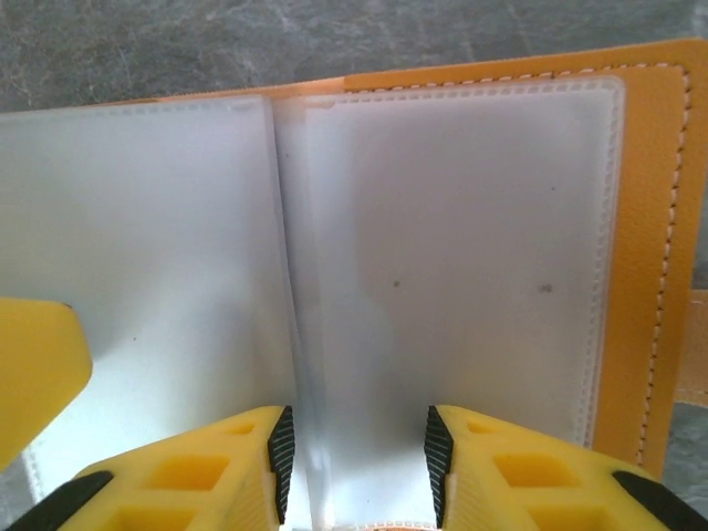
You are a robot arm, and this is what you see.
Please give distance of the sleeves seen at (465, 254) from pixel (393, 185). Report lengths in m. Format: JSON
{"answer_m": 0.018}
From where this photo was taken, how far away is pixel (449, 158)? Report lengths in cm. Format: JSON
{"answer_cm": 7.5}
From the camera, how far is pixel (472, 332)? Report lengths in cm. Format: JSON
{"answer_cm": 8.2}
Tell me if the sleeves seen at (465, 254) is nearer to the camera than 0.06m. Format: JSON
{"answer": false}
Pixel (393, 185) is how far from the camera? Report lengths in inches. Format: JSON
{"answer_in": 3.0}
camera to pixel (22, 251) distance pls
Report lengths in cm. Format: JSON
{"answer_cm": 9.2}
